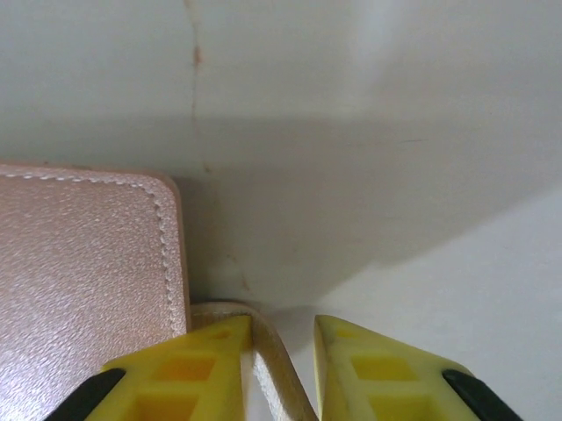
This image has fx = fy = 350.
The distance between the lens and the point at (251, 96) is 69 mm.
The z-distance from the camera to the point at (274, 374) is 89 mm.
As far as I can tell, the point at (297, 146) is 74 mm from the camera.
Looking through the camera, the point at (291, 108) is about 70 mm away.
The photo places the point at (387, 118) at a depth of 72 mm.
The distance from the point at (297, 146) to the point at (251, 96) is 14 mm.
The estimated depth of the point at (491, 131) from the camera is 75 mm.
